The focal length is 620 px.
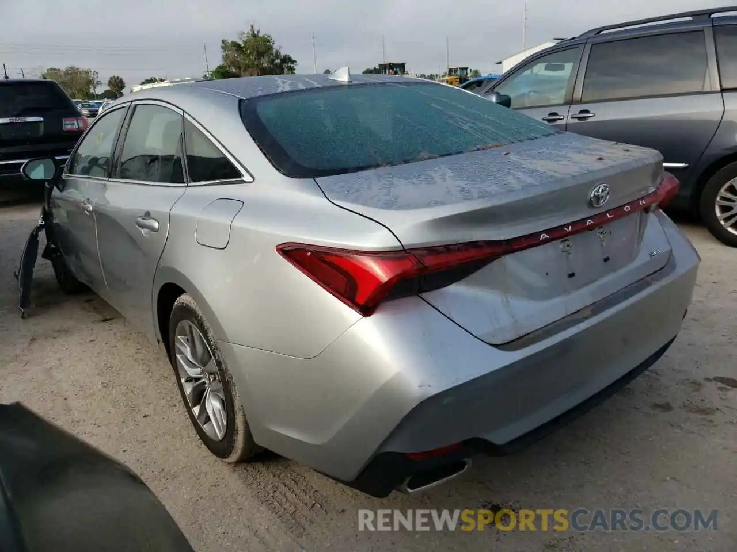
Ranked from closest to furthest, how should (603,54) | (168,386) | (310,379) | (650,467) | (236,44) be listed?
1. (310,379)
2. (650,467)
3. (168,386)
4. (603,54)
5. (236,44)

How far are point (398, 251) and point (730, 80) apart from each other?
15.0ft

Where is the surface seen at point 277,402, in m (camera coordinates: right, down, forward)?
(-0.30, 0.41, 2.01)

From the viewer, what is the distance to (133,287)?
305 centimetres

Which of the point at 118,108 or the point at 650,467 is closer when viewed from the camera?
the point at 650,467

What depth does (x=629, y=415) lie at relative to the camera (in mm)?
2748

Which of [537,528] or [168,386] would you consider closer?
[537,528]

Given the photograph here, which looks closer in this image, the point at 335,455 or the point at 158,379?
the point at 335,455

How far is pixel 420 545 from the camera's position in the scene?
2123mm

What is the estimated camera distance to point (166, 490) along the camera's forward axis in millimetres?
2465

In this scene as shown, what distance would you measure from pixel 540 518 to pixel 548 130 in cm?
167

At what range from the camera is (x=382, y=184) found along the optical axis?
1.99 meters

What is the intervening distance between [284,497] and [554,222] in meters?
1.44

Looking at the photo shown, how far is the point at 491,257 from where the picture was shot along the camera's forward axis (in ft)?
5.86

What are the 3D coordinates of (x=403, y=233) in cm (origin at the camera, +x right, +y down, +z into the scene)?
(10, -12, 169)

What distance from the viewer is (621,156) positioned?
7.48 feet

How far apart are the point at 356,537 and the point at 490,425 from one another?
734 millimetres

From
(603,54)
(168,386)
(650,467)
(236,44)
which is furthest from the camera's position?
(236,44)

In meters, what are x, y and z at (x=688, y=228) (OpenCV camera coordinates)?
(2.94, -0.44, 5.68)

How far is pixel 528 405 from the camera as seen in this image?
186cm

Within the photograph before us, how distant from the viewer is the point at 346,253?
5.72 feet

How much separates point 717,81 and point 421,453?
4.72 m

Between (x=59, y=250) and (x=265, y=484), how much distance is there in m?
3.02
